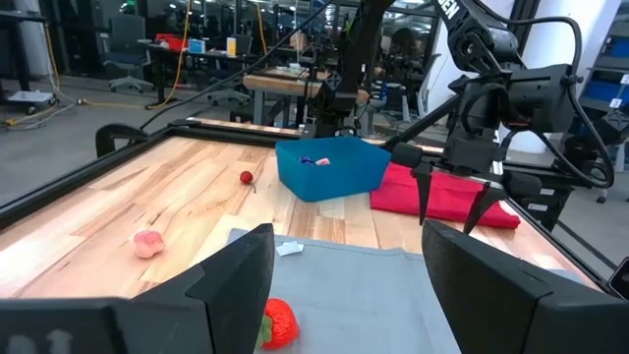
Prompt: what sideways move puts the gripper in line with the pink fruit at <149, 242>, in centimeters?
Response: 19.8 cm left

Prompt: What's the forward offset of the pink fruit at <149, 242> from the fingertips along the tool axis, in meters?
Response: 0.208 m

